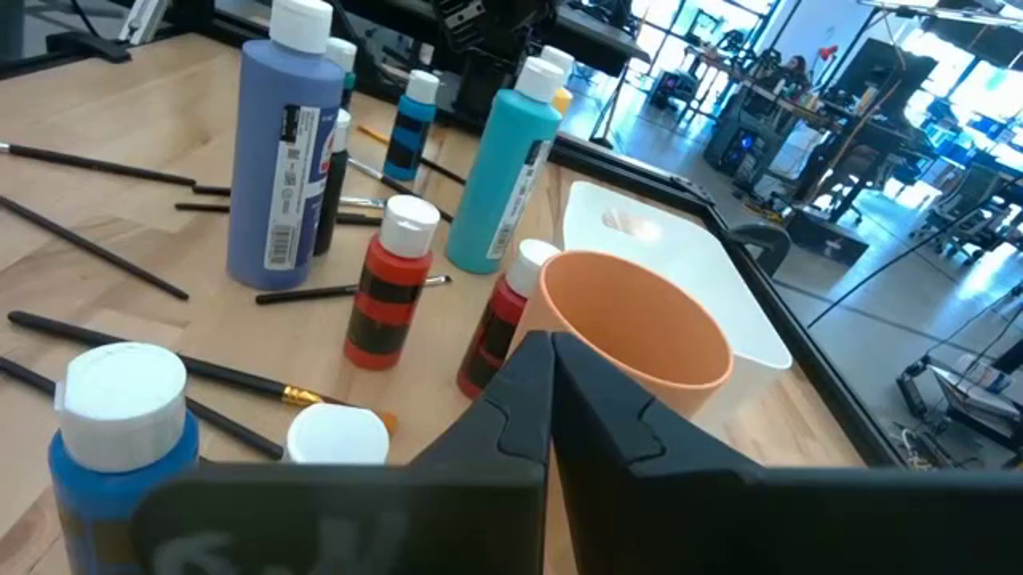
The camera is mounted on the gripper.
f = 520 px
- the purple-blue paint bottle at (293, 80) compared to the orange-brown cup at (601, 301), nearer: The orange-brown cup.
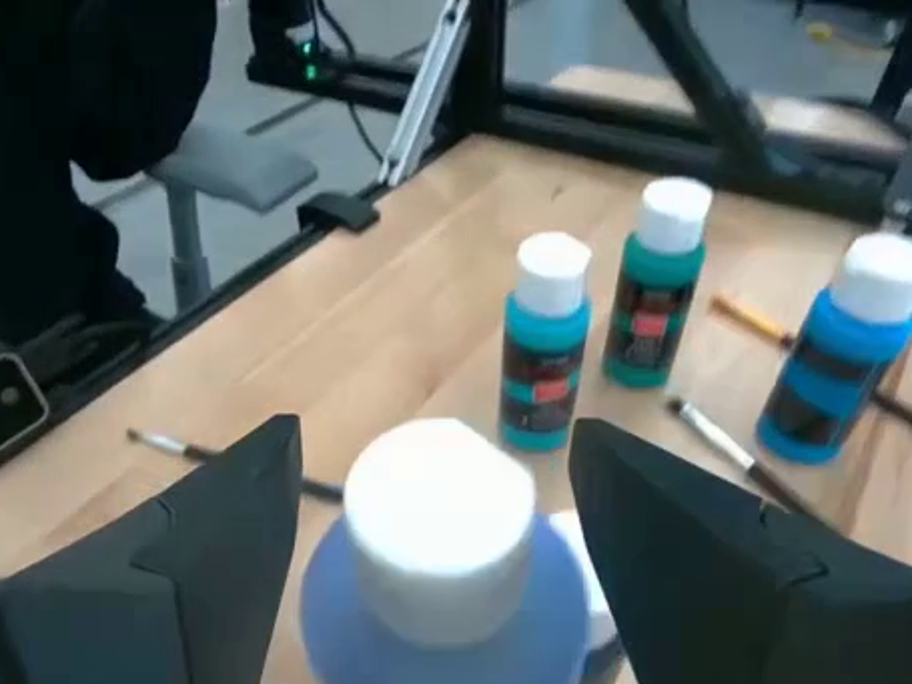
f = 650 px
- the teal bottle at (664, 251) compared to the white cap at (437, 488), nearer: The white cap.
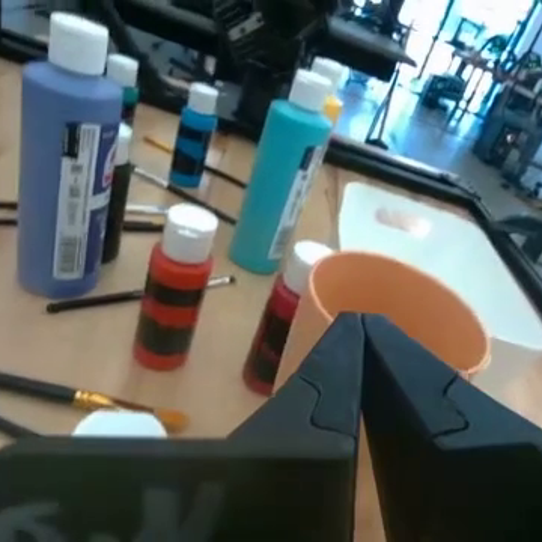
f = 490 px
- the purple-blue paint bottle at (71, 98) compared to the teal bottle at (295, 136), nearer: The purple-blue paint bottle.
